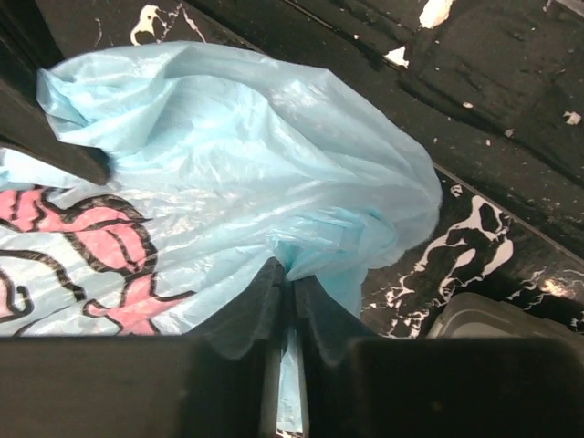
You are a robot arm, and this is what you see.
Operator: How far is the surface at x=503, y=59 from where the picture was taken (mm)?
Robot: 203 millimetres
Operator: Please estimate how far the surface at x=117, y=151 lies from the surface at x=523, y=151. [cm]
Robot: 20.5 centimetres
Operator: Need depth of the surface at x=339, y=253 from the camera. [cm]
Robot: 12.4 centimetres
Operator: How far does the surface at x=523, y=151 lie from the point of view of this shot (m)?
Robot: 0.216 metres
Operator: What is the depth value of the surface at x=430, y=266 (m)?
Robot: 0.244 metres
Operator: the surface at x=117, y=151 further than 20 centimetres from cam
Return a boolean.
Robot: false
